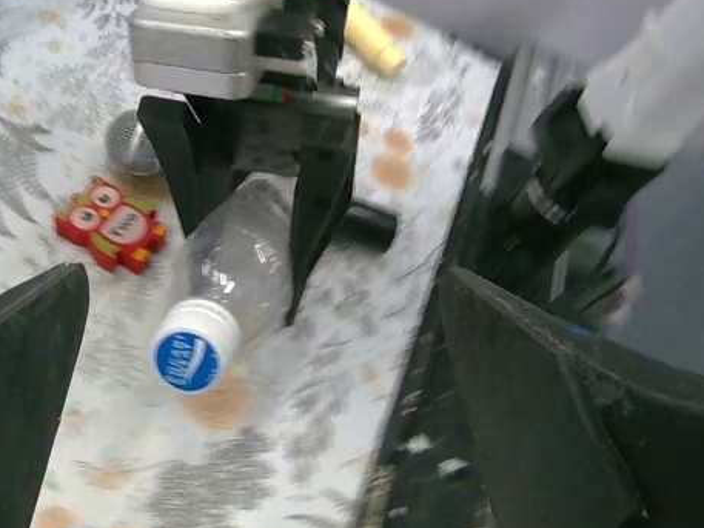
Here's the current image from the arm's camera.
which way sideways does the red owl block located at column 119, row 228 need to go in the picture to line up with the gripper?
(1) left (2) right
(2)
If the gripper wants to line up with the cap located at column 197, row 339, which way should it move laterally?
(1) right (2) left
(2)
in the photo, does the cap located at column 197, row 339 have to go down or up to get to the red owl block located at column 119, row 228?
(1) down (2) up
(2)
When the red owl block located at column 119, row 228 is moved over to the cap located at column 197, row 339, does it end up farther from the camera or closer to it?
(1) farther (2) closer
(2)
